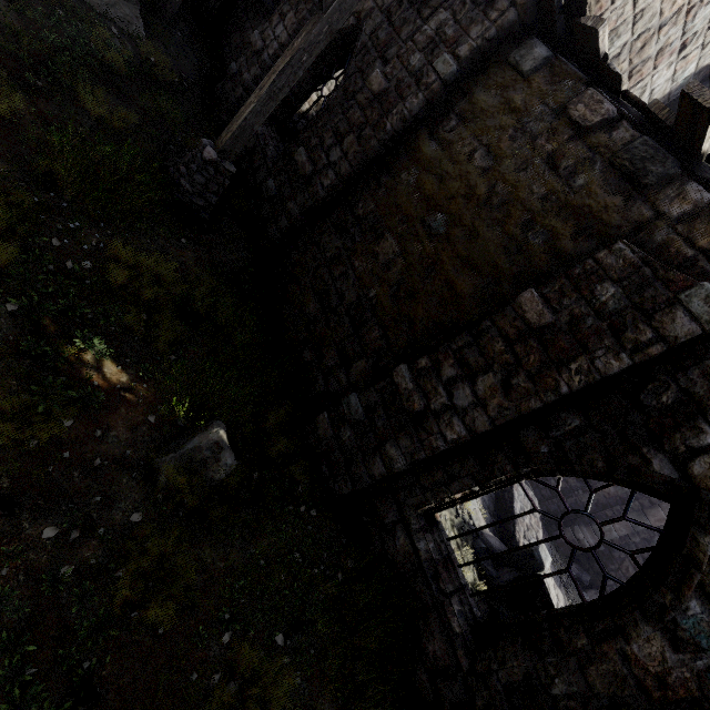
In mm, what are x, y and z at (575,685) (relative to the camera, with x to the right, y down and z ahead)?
(2407, 3608, 3881)

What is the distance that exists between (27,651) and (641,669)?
18.6ft

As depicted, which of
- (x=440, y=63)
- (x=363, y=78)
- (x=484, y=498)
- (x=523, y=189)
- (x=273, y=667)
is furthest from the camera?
(x=484, y=498)

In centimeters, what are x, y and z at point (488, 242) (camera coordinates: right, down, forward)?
(199, -168, 529)

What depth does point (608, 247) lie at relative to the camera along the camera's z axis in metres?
4.17

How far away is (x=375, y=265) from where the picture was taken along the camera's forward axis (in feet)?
20.9

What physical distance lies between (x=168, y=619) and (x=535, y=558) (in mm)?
8137

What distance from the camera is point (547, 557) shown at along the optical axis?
28.5 feet

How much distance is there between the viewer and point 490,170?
5469 mm

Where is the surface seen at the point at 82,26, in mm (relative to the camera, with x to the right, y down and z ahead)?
(-5047, -6095, 6578)

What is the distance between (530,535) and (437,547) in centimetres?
727

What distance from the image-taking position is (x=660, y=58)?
7.23 m

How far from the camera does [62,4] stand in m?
6.23

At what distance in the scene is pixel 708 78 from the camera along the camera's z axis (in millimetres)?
8047

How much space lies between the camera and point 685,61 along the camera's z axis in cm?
751

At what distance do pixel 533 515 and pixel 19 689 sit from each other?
40.3 feet

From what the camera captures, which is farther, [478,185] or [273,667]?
[478,185]

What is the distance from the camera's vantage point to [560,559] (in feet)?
47.4

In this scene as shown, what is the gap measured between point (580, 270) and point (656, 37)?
21.1 feet

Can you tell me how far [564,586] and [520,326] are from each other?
13.6 metres

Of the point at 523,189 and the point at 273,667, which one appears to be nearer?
the point at 273,667

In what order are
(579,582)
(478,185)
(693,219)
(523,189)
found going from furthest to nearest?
(579,582)
(478,185)
(523,189)
(693,219)

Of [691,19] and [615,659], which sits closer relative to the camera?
[615,659]
